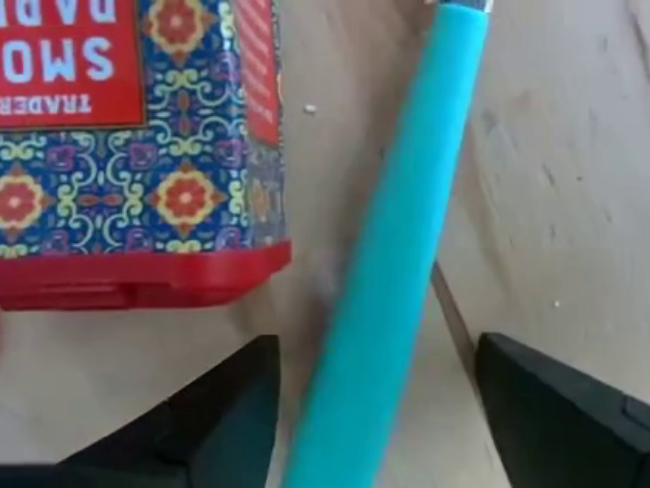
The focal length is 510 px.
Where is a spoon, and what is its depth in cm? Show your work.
Location: (376, 265)
Edge pixels: (349, 260), (428, 284)
Apparent span = sqrt((428 - 349)^2 + (284 - 260)^2) = 83 px
True span ≈ 1.5 cm
Distance = focal length * true span / apparent span = 510 * 1.5 / 83 = 9.2 cm
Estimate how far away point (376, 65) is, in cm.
9.9
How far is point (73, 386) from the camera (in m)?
0.113
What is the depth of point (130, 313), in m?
0.109
